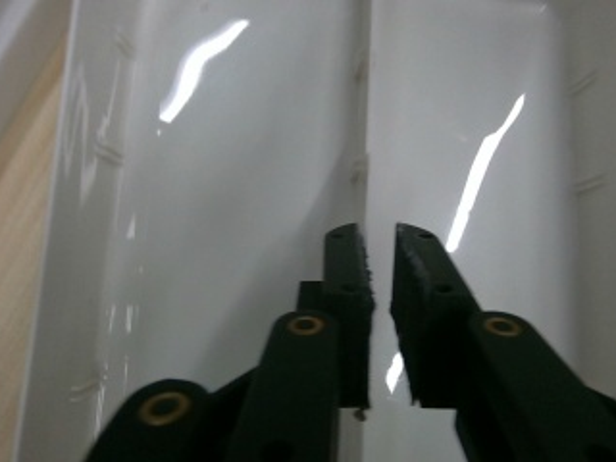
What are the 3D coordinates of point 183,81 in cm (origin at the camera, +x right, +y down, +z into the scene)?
(-4.4, -5.3, 15.3)

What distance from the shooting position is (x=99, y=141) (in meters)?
0.145

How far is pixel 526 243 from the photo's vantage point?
145 millimetres

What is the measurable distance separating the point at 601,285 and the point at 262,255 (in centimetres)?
11.7

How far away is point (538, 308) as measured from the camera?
14.2 centimetres

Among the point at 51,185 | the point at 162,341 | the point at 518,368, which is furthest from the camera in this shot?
the point at 162,341

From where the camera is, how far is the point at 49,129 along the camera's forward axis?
5.92 inches

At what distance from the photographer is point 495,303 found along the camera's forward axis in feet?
0.465

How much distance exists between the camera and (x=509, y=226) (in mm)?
146

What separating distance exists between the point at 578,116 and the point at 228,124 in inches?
5.14

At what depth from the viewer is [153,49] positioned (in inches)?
6.10

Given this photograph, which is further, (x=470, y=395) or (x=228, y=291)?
(x=228, y=291)

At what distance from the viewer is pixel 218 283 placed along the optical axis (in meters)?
0.143

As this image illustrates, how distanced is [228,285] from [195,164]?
4.4 cm

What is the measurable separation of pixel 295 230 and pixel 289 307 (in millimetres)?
26

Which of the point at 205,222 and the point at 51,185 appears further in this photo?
the point at 205,222

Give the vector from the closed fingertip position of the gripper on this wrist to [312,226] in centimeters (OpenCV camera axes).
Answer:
(-1.7, -0.9, 3.3)

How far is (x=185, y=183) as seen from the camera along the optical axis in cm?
14.8

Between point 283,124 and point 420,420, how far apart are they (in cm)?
11.5

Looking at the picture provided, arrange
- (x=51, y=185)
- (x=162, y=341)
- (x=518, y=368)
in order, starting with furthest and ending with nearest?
(x=162, y=341)
(x=51, y=185)
(x=518, y=368)

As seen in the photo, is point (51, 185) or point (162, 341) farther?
point (162, 341)

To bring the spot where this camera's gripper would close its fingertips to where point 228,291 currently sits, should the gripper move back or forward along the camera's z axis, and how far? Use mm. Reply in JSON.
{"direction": "forward", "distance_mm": 30}

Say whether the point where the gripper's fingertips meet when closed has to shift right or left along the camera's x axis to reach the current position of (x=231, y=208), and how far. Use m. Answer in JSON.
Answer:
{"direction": "left", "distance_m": 0.044}

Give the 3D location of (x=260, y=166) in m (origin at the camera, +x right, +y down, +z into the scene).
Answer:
(-0.016, -0.023, 0.149)

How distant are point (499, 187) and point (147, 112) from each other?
5.09 inches

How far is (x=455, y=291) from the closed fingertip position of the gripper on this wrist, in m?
0.038

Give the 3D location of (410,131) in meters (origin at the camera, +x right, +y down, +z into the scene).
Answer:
(0.038, -0.036, 0.151)
